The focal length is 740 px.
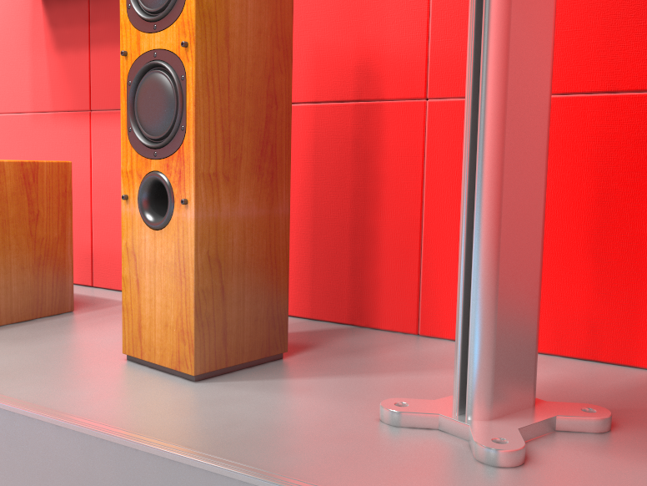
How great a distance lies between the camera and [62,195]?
67.0 inches

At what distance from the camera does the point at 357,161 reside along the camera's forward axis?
1.64 metres

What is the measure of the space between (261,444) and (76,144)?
4.57ft

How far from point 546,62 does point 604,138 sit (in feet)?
1.40

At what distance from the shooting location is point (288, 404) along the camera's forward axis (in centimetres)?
112

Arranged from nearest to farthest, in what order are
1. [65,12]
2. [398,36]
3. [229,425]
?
[229,425] < [398,36] < [65,12]

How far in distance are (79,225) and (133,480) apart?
1.29 metres

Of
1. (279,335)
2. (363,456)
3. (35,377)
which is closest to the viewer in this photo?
(363,456)

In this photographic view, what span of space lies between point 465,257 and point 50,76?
156 cm

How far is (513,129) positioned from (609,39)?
0.51m

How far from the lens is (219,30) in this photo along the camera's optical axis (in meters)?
1.19

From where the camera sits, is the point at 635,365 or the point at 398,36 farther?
the point at 398,36

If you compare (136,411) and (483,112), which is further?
(136,411)

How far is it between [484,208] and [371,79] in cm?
70

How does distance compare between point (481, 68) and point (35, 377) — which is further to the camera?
point (35, 377)

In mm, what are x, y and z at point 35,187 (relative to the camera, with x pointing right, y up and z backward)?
(-647, 125, -1632)

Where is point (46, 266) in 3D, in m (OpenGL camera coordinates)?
(-0.64, -0.05, -1.67)

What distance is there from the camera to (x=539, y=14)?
997mm

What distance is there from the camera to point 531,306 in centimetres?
105

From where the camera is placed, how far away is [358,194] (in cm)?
164

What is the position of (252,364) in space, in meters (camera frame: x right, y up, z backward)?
(-0.13, -0.22, -1.32)

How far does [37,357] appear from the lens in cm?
134

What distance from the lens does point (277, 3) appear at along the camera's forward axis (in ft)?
4.22
